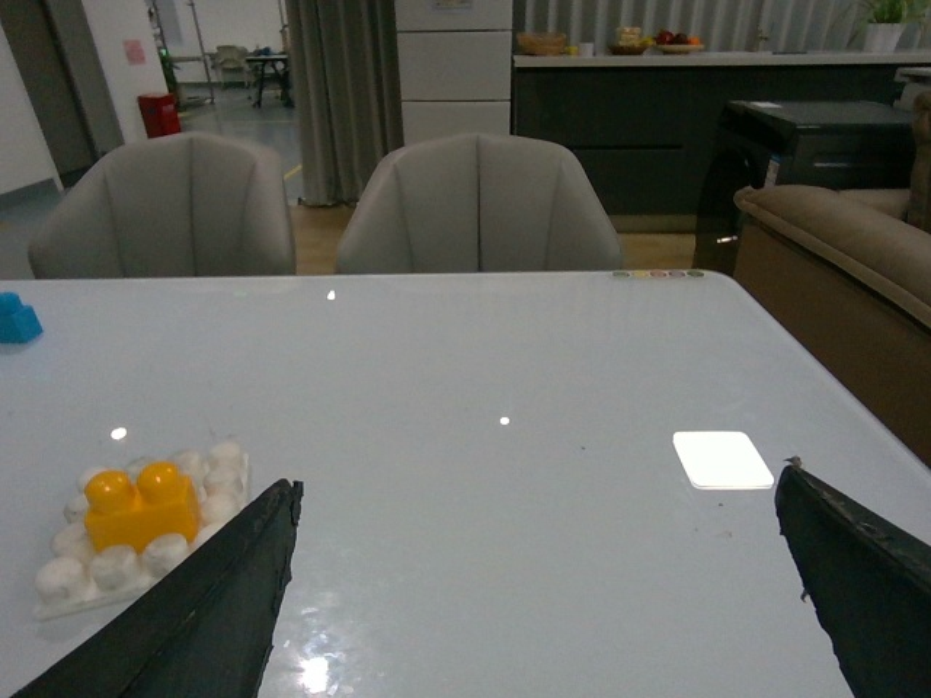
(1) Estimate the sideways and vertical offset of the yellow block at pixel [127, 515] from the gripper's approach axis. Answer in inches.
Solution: 9.0 in to the left, 8.1 in down
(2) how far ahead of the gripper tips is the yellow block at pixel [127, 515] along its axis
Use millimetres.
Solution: around 194 mm
